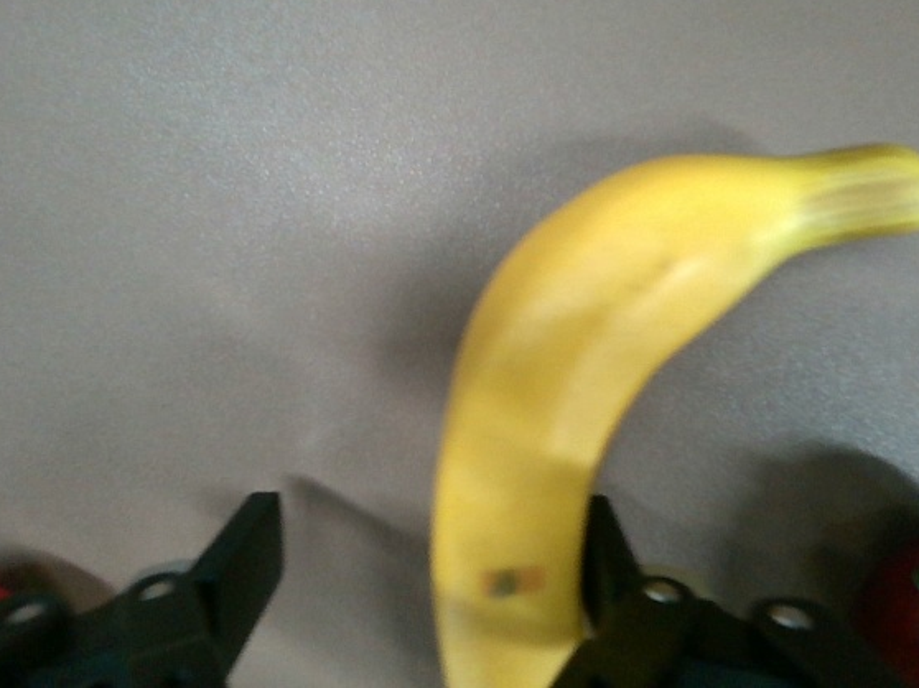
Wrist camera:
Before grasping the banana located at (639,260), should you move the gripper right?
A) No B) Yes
B
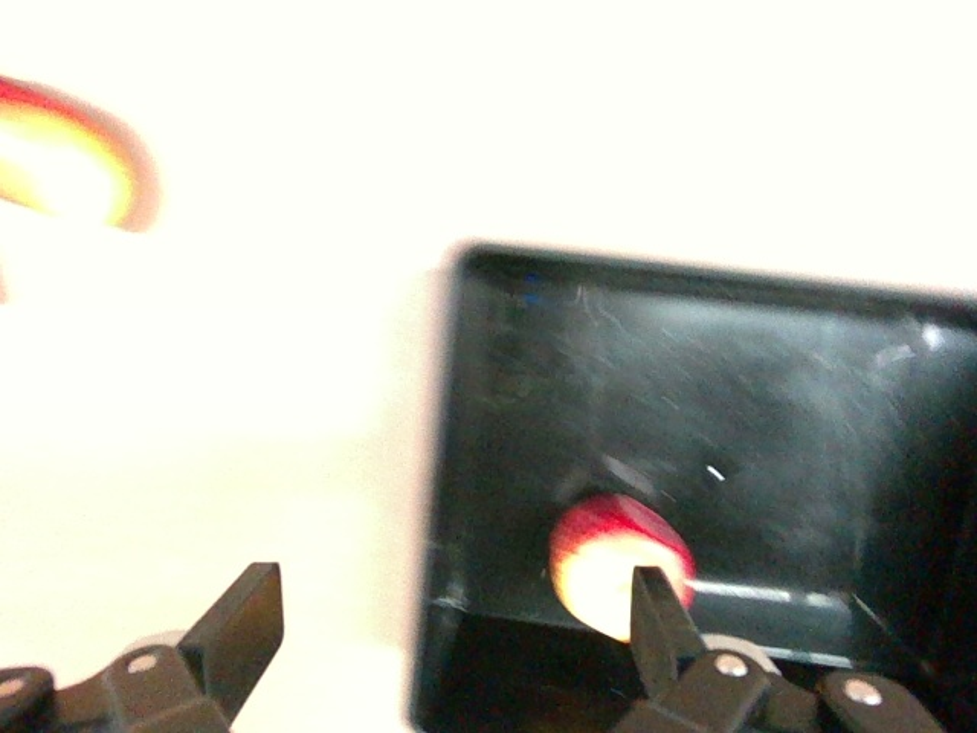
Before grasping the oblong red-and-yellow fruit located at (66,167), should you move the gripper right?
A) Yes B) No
B
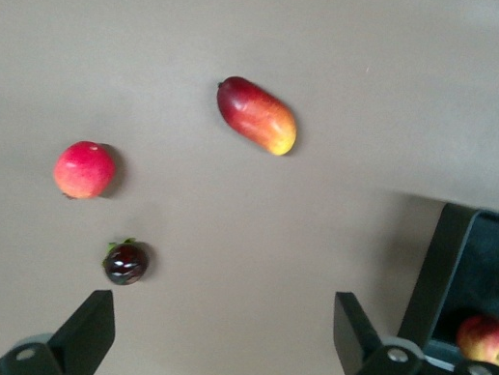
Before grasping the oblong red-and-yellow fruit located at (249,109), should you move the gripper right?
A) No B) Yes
B
